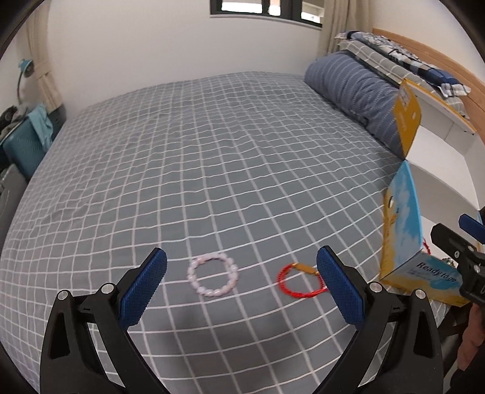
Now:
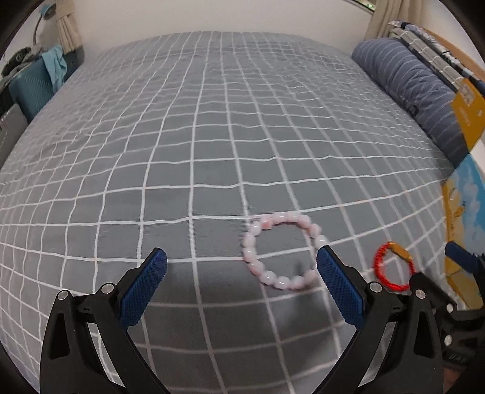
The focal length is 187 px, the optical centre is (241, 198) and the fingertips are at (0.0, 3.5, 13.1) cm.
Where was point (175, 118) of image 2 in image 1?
[146, 191]
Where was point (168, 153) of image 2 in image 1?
[144, 220]
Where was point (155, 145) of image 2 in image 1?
[136, 215]
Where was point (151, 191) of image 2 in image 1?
[138, 247]
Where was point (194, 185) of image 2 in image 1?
[161, 241]
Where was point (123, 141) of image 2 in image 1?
[114, 210]
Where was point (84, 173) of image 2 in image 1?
[92, 236]
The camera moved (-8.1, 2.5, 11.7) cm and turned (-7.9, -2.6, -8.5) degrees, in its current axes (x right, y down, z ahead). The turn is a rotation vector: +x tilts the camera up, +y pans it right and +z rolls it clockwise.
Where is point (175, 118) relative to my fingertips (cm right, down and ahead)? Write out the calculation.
In image 1: (146, 191)
Lens distortion: too large to triangulate
Depth: about 25.6 cm
Right of the camera: about -10.2 cm
Down from the camera: about -12.4 cm
Offset = (right, down, depth) - fingertips = (-10.2, -12.4, 25.6) - (0.0, 3.5, 13.1) = (-10.2, -15.9, 12.5) cm
Between the fingers? no
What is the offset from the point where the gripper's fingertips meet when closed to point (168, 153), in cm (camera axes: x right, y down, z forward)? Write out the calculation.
In image 1: (144, 220)
Lens distortion: too large to triangulate
Depth: about 20.7 cm
Right of the camera: about -8.8 cm
Down from the camera: about -5.5 cm
Offset = (right, down, depth) - fingertips = (-8.8, -5.5, 20.7) - (0.0, 3.5, 13.1) = (-8.8, -9.0, 7.6) cm
Between the fingers? no
